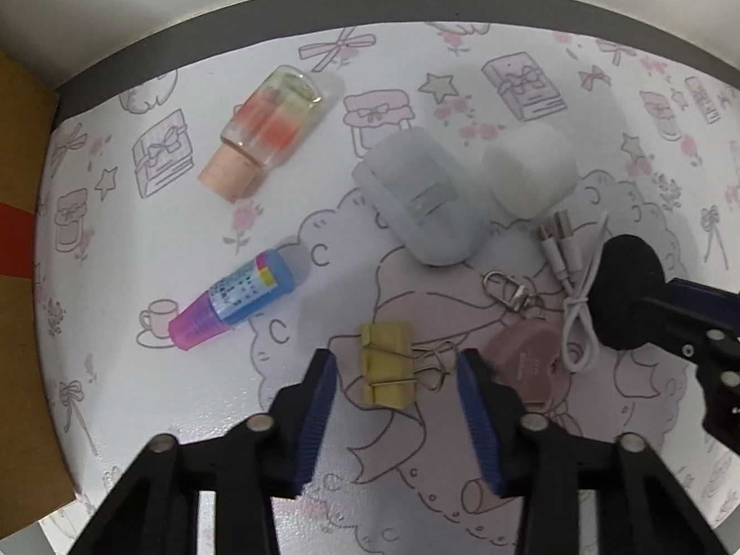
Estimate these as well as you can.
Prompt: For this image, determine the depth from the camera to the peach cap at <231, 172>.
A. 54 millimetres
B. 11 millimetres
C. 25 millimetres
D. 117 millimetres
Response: D.

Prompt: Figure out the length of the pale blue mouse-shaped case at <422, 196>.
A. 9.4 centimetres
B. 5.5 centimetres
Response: B.

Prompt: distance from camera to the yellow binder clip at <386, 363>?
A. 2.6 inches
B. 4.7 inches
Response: B.

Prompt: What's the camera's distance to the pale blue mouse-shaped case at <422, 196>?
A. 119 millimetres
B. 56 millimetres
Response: A.

